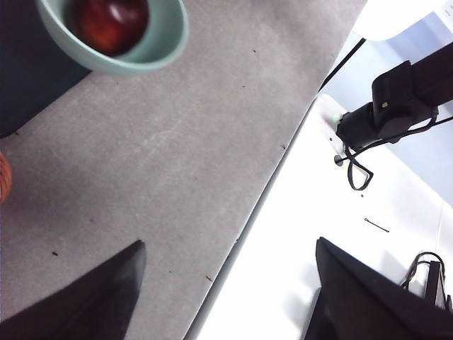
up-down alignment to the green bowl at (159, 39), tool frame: 81 millimeters up
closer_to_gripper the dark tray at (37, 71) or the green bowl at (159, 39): the green bowl
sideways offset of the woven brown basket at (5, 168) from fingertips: 176 millimeters left
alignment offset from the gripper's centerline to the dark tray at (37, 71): 204 millimeters left, 50 millimeters up
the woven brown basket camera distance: 250 millimeters
